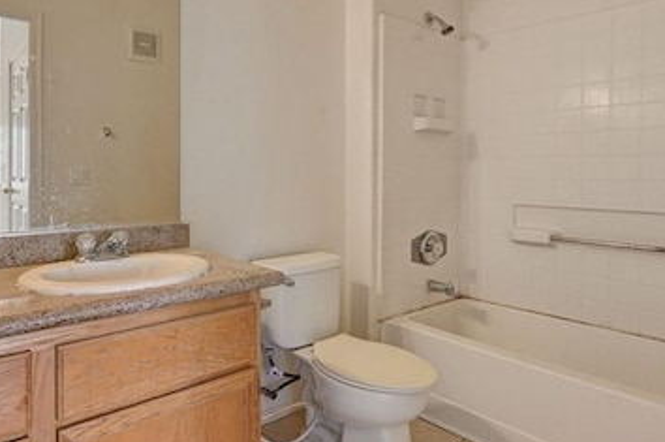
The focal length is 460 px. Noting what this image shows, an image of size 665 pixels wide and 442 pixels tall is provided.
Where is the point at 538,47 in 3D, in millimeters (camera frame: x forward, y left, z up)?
(2467, -1061, 927)

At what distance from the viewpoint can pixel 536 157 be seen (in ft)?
8.32

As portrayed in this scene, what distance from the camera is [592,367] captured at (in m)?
2.41

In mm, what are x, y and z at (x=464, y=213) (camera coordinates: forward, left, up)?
(2804, -749, 66)

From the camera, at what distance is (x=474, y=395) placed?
2.14m

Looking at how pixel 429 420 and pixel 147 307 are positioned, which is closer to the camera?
pixel 147 307

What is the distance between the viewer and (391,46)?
2248 millimetres

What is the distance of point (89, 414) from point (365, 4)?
2.01 m

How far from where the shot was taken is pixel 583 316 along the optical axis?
8.09ft

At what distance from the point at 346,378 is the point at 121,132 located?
1169mm

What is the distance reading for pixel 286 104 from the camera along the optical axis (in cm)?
202

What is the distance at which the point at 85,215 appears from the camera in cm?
146

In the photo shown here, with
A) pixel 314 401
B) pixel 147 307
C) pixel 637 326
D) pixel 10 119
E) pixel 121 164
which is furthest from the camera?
pixel 637 326

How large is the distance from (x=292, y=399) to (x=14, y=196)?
1.49 m

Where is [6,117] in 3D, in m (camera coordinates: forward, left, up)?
(1.27, 1.01, 0.32)

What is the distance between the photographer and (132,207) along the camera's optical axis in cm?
157

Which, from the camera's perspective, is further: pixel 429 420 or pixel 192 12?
pixel 429 420

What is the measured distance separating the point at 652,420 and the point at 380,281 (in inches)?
42.1

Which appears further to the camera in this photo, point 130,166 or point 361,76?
point 361,76

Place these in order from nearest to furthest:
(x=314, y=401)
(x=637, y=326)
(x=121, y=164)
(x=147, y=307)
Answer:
(x=147, y=307), (x=121, y=164), (x=314, y=401), (x=637, y=326)

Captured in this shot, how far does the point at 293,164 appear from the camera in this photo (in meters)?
2.08

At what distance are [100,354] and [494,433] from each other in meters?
1.67

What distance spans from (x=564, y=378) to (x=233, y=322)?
4.30ft
